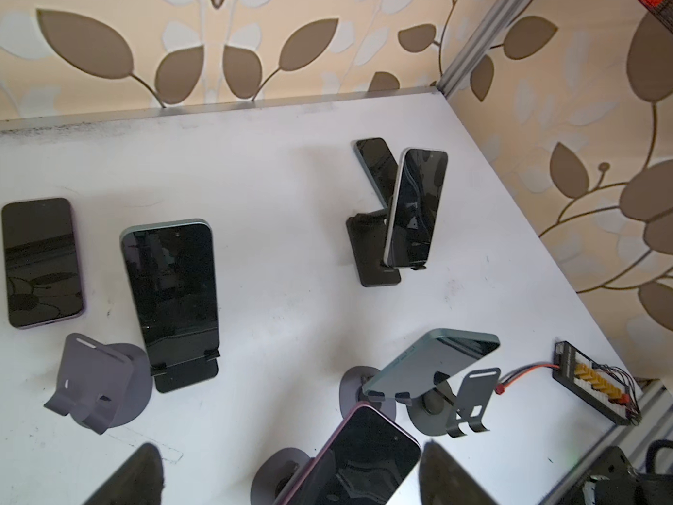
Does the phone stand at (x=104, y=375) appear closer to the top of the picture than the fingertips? Yes.
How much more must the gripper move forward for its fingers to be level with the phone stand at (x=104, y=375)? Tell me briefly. 146 mm more.
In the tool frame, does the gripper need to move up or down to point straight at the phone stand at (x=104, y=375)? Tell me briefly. Shift down.
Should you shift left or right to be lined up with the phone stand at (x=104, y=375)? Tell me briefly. I'd say left.
